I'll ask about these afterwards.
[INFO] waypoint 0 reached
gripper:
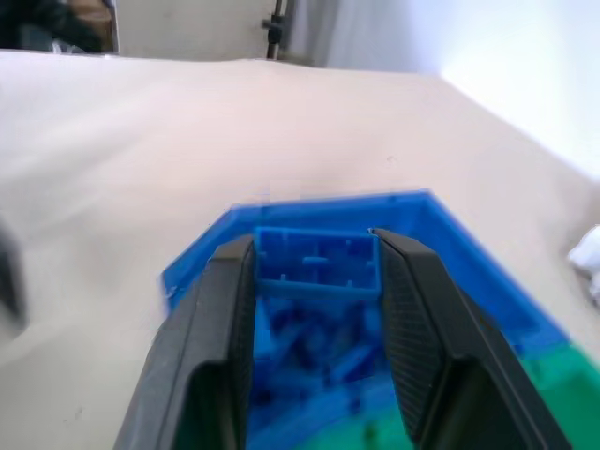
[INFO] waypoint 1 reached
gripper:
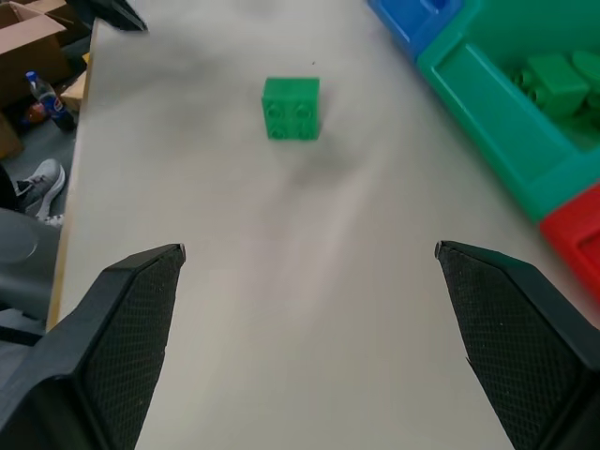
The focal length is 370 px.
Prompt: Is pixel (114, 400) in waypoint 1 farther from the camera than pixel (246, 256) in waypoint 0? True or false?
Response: False

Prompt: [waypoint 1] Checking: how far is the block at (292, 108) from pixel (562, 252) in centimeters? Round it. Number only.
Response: 15

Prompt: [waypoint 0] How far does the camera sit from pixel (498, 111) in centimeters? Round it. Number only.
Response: 68

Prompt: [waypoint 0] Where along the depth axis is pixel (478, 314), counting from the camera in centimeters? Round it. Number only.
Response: 6

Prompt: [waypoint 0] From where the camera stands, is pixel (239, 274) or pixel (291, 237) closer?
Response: pixel (239, 274)

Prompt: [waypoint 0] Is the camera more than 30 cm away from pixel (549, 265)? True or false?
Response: True

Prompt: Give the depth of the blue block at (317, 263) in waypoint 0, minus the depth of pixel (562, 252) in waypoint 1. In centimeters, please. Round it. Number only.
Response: -6

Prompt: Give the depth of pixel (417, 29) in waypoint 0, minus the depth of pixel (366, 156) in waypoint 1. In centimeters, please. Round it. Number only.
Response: 62

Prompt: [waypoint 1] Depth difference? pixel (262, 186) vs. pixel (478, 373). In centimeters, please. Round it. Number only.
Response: 14

